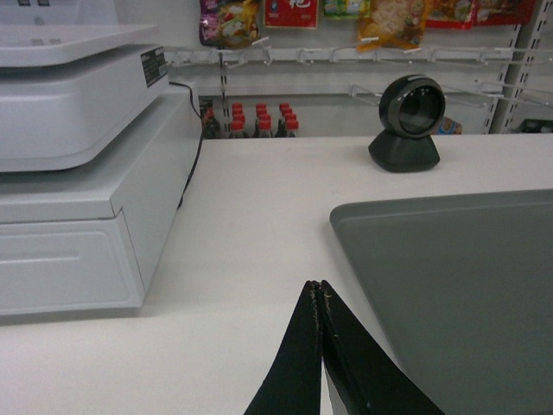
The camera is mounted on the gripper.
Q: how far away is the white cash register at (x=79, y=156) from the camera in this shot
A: about 22.5 centimeters
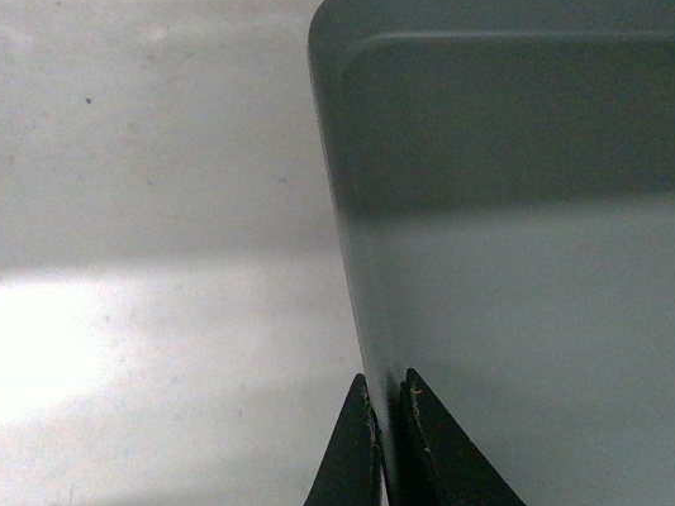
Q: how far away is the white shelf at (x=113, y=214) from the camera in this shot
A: about 21.8 centimeters
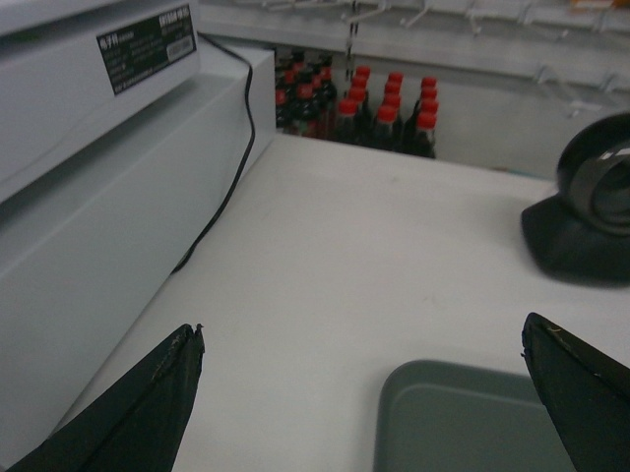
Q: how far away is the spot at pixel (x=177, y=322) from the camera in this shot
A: about 29.8 centimeters
